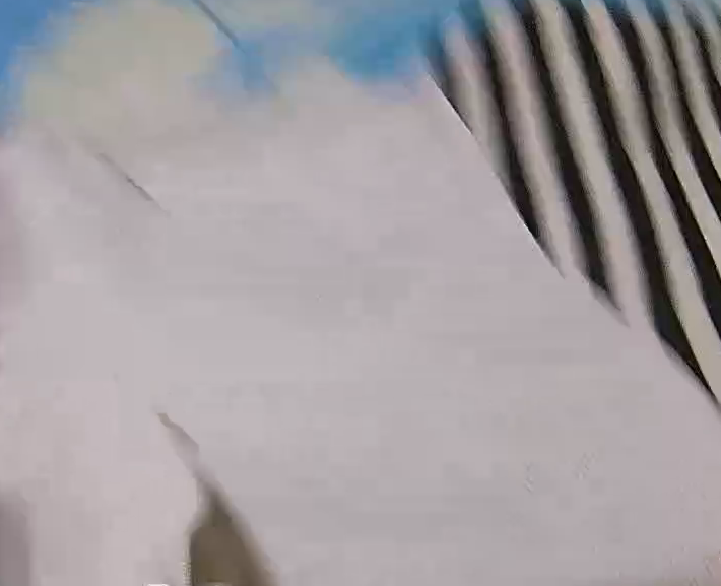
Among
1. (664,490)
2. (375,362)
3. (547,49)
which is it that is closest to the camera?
(664,490)

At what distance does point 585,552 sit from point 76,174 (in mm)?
214

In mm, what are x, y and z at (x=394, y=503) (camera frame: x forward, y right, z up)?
(179, 9, -49)

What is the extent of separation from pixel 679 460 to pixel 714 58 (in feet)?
0.491

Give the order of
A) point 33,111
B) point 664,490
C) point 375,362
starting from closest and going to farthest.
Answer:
point 664,490
point 375,362
point 33,111

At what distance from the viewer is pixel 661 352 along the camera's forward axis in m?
0.187

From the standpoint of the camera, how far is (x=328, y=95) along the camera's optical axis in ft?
0.911

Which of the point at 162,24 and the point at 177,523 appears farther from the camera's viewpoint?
the point at 162,24

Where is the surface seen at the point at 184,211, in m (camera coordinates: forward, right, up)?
(0.254, -0.058, 0.028)

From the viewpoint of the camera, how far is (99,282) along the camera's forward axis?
0.243m

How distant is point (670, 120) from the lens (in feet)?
0.756

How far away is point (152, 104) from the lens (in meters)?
0.307

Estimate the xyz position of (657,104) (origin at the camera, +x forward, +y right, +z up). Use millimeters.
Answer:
(235, 99, 64)

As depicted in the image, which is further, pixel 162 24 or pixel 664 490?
pixel 162 24

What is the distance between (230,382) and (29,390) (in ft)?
0.238

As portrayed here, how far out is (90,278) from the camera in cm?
24.5

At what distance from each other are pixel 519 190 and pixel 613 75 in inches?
2.41

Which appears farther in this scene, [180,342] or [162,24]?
[162,24]

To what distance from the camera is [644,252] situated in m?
0.206

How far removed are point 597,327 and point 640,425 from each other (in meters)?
0.029

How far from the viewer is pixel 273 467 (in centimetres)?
18.5

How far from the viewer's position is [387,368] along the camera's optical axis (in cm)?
19.9
